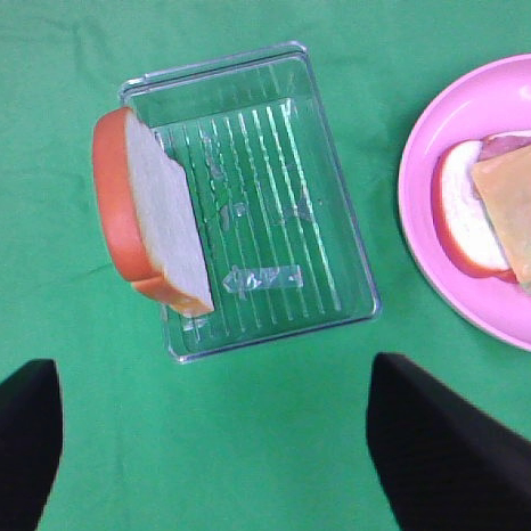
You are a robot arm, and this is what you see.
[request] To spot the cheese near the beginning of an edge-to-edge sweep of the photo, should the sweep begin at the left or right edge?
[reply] right
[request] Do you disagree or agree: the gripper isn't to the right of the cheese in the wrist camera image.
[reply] agree
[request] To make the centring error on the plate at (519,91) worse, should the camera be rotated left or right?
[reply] left
